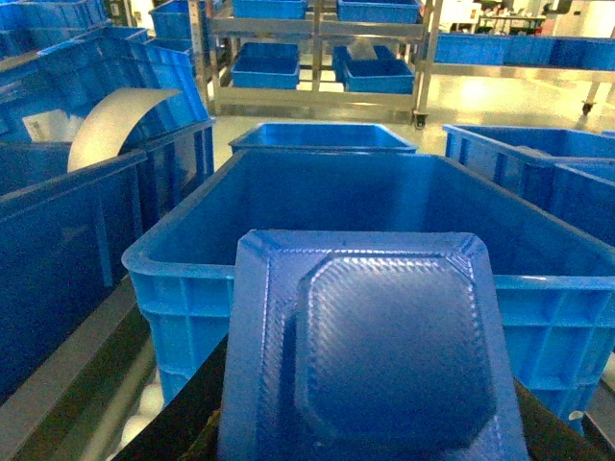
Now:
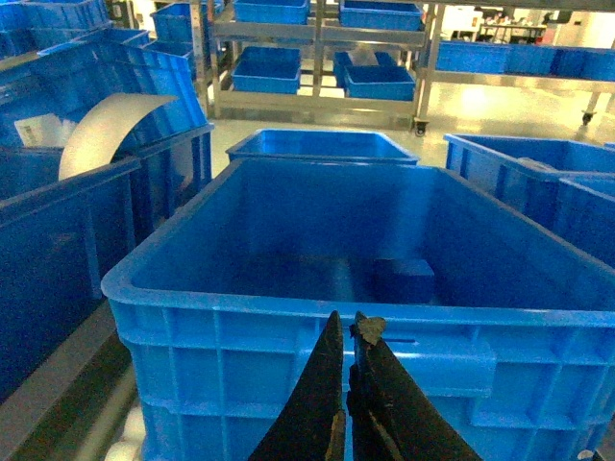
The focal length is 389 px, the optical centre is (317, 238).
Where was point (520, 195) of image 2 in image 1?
[517, 180]
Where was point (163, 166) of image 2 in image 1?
[168, 160]
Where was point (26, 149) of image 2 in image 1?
[34, 144]
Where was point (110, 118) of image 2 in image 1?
[117, 112]
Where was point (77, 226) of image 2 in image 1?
[88, 216]
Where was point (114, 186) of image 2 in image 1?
[122, 178]
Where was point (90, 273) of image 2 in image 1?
[102, 261]
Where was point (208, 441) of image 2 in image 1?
hidden
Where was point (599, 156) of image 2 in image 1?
[597, 143]
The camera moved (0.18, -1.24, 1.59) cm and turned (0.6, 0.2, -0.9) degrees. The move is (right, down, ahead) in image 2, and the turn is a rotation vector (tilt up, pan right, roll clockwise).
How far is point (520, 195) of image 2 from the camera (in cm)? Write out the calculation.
In image 1: (517, 180)
Lens distortion: small
Without the rotation = (517, 180) rotated by (-0.6, -0.2, 0.9) degrees = (516, 187)
Parallax in y = 187 - 195 = -8 px, too small to triangulate
Depth ≈ 64.5 cm
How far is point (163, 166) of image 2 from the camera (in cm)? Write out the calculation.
In image 1: (168, 160)
Lens distortion: small
Without the rotation = (168, 160) rotated by (-0.6, -0.2, 0.9) degrees = (168, 162)
Parallax in x = 168 - 163 = 5 px, too small to triangulate
Depth ≈ 70.3 cm
